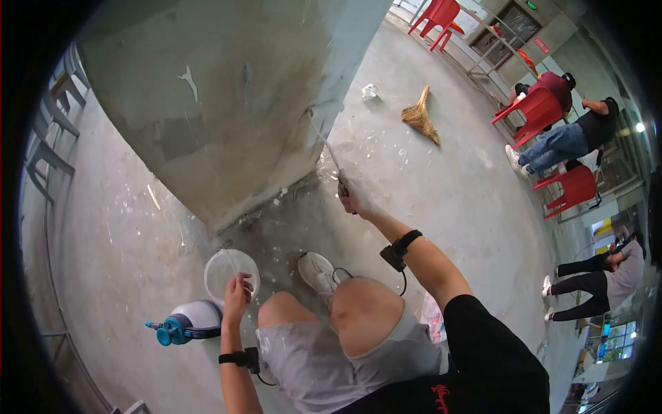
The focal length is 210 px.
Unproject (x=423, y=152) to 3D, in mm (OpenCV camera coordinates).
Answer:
(476, -390, 1145)

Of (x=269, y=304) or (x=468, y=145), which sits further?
(x=468, y=145)

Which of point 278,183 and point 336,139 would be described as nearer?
point 278,183

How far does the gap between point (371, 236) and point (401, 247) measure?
16.67 inches

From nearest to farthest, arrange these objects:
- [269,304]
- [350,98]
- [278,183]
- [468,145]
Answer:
[269,304], [278,183], [350,98], [468,145]

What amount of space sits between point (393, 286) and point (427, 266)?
47.2 centimetres

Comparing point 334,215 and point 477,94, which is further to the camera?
point 477,94

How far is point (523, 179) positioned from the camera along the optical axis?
1.605 m

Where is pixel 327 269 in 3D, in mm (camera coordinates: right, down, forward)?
(-54, 173, 713)

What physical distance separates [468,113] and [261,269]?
2141 millimetres

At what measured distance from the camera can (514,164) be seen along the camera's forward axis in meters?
1.557

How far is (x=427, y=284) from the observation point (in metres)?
0.391

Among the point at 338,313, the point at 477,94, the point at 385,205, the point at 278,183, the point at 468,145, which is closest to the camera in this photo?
the point at 338,313

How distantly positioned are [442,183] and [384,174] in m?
0.398

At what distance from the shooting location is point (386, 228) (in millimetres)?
472

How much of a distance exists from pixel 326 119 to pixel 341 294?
1.560 feet

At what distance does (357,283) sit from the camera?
30.7 centimetres

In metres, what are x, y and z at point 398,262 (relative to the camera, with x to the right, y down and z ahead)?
(0.132, 0.104, 0.483)

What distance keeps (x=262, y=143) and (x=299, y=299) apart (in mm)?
514

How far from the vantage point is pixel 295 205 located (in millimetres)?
818

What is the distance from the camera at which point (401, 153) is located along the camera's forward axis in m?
1.081

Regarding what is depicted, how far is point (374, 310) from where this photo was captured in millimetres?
248

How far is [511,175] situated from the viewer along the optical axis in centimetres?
154.6
